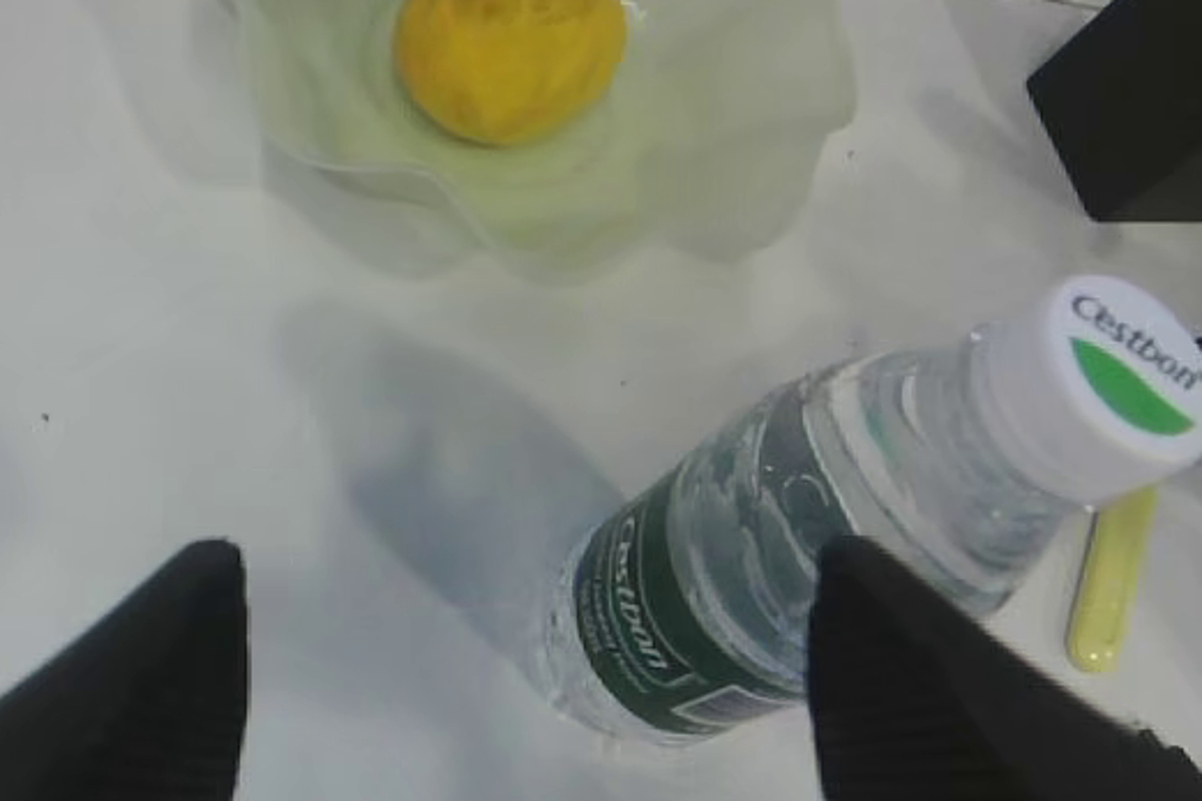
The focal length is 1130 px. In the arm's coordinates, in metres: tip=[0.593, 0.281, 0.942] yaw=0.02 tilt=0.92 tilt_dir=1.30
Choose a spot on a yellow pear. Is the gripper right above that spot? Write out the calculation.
Yellow pear: at (513, 28)
Where the gripper would land: (249, 798)
Gap right in the picture ≈ 0.042 m
Gap up in the picture ≈ 0.204 m
Picture right, in the arm's axes = (cos(yaw), sin(yaw)) = (cos(0.02), sin(0.02)) = (1.000, 0.020)
Picture up, in the arm's axes = (-sin(yaw), cos(yaw)) = (-0.020, 1.000)
Move = gap right · picture right + gap up · picture up = 0.042 · (1.000, 0.020) + 0.204 · (-0.020, 1.000) = (0.038, 0.205) m
Goal = tip + move = (0.593, 0.281) + (0.038, 0.205) = (0.631, 0.486) m
Distance to move = √(0.038² + 0.205²) = 0.208 m
Lined up (within 0.02 m)? 0.208 ≥ 0.02, so no
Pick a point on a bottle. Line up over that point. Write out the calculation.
Bottle: at (953, 455)
Where the gripper would land: (249, 798)
Gap right in the picture ≈ 0.082 m
Gap up in the picture ≈ 0.039 m
Picture right, in the arm's axes = (cos(yaw), sin(yaw)) = (cos(0.02), sin(0.02)) = (1.000, 0.020)
Picture up, in the arm's axes = (-sin(yaw), cos(yaw)) = (-0.020, 1.000)
Move = gap right · picture right + gap up · picture up = 0.082 · (1.000, 0.020) + 0.039 · (-0.020, 1.000) = (0.081, 0.041) m
Goal = tip + move = (0.593, 0.281) + (0.081, 0.041) = (0.674, 0.322) m
Distance to move = √(0.081² + 0.041²) = 0.091 m
Lined up already (within 0.02 m)? 0.091 ≥ 0.02, so no
